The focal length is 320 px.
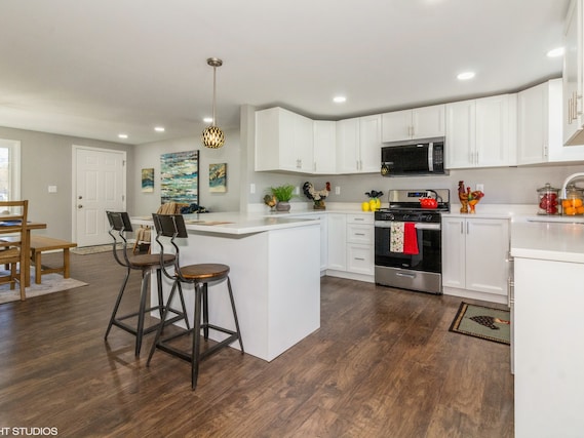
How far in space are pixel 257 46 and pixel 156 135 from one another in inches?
171

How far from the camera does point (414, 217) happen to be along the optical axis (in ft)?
11.6

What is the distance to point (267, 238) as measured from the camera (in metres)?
2.08

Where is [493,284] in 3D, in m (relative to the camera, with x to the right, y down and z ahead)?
(2.07, 0.67, 3.21)

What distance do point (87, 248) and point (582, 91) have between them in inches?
286

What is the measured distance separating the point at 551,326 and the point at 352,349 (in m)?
1.41

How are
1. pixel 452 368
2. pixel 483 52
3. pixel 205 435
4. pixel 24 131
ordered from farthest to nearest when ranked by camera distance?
pixel 24 131 > pixel 483 52 > pixel 452 368 > pixel 205 435

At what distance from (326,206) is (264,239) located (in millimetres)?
2993

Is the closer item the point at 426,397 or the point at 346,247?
the point at 426,397

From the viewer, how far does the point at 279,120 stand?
3.83m

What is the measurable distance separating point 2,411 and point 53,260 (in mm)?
4484

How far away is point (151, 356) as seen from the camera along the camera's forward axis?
6.86ft

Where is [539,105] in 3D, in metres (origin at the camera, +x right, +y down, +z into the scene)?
(2.38, -1.09, 2.98)

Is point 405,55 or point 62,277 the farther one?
point 62,277

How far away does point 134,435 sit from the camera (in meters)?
1.46

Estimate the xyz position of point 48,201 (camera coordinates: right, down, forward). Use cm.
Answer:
(-439, -32, 595)

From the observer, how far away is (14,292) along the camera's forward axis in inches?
142

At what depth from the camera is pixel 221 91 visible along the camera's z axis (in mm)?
3510

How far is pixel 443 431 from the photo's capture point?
1.45 metres

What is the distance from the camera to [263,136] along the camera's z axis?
3959mm

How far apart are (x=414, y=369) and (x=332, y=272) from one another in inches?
96.2

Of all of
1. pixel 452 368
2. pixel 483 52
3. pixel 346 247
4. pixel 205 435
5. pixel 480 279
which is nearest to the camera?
pixel 205 435
